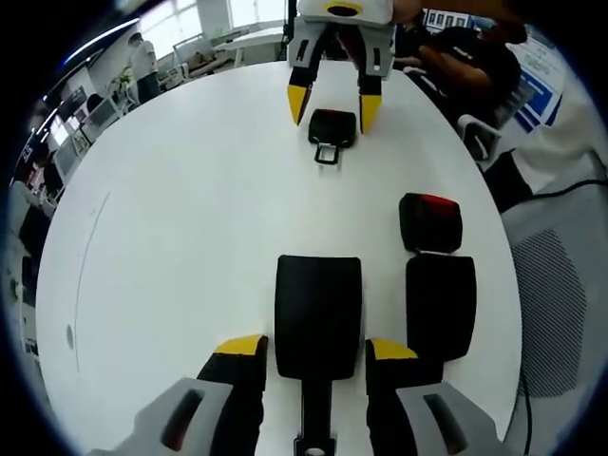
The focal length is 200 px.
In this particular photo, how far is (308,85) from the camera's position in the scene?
16.1cm

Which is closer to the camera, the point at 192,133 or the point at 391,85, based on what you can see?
the point at 192,133

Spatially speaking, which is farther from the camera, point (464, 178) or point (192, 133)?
point (192, 133)

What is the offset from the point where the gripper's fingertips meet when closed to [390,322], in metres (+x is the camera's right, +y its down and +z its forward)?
(0.053, -0.001, 0.011)

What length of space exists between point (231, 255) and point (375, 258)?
0.111 metres

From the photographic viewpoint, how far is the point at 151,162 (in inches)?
7.84

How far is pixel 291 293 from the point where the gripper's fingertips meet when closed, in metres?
0.035

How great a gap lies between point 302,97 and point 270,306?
20.1 centimetres

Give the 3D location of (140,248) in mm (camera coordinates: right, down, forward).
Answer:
(-174, 7, 149)

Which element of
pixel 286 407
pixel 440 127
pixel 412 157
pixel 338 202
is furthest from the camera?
pixel 440 127

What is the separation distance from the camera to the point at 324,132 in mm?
180

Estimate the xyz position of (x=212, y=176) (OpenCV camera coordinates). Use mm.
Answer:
(-102, -67, 180)

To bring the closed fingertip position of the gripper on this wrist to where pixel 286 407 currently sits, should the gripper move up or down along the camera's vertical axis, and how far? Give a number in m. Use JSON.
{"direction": "down", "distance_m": 0.056}

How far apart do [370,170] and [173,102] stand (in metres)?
0.458

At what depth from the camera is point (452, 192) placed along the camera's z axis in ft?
0.574

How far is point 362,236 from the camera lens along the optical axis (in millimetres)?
153

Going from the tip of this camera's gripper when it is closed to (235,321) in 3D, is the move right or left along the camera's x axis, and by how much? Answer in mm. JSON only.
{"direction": "left", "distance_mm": 57}

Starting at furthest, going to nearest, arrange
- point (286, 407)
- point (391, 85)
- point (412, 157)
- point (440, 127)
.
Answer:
point (391, 85) > point (440, 127) > point (412, 157) > point (286, 407)

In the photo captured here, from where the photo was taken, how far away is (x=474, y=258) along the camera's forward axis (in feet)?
0.471

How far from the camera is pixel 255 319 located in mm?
128

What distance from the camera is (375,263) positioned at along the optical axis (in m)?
0.144

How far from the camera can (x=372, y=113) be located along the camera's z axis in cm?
17.2

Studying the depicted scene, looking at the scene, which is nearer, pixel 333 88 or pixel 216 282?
pixel 216 282

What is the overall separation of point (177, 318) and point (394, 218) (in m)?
0.198

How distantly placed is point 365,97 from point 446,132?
0.174 m

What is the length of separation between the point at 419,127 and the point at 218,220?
28.3cm

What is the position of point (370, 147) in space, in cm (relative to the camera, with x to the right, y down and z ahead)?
(6.4, -10.3, 19.6)
